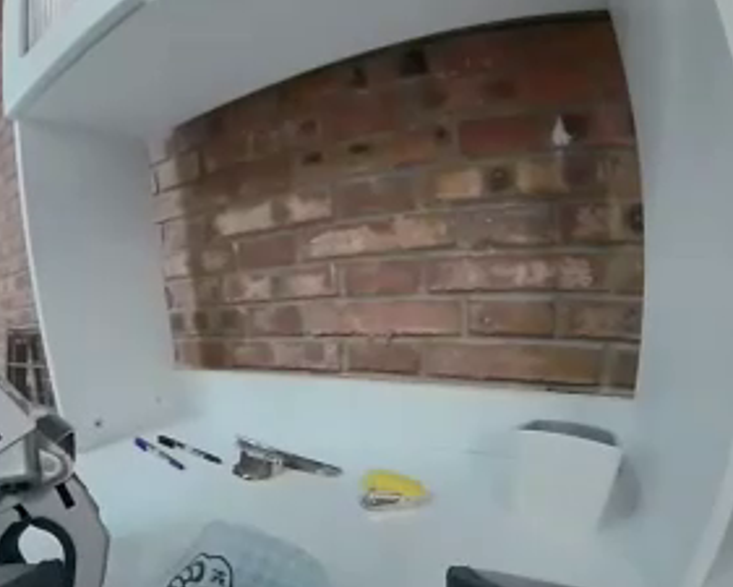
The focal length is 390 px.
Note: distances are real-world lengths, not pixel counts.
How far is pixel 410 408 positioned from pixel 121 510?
1.208ft

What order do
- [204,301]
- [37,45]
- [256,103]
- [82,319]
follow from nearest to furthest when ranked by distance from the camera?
[37,45] → [82,319] → [256,103] → [204,301]

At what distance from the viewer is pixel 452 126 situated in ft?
1.788

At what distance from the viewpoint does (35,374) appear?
0.933 metres

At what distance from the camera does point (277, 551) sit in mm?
184

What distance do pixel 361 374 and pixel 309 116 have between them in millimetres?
406

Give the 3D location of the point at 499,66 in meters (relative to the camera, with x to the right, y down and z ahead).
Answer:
(0.182, -0.298, 0.519)

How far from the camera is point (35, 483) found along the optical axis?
0.494 ft

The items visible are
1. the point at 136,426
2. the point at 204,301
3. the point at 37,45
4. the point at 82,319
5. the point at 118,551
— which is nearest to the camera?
the point at 118,551

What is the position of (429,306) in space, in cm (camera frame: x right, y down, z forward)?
(8.8, 1.7, 57.3)

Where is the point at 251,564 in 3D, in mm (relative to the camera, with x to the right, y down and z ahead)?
(-57, 149, 178)

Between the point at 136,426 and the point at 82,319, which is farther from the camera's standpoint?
the point at 136,426

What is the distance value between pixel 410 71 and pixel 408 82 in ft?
0.051

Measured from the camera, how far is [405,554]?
281 mm

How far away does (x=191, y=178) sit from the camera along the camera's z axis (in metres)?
0.690

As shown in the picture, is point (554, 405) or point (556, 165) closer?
point (554, 405)

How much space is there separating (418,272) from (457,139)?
18.5cm

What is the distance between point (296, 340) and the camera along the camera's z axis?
2.119 feet

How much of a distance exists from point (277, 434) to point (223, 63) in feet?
1.714

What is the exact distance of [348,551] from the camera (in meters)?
0.282

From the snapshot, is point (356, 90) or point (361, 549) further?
point (356, 90)

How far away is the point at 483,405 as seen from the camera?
468 mm

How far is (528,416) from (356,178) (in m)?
0.390
